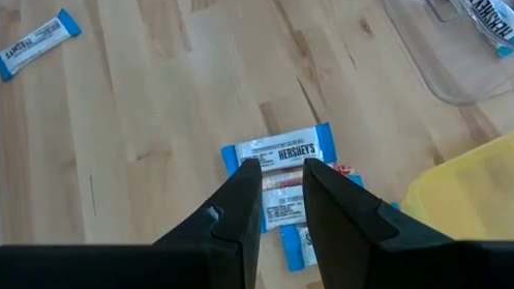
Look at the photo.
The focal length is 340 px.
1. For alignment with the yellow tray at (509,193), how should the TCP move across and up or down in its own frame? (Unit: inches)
7.5 inches right, 3.6 inches down.
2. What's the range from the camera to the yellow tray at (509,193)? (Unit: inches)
~10.5 inches.
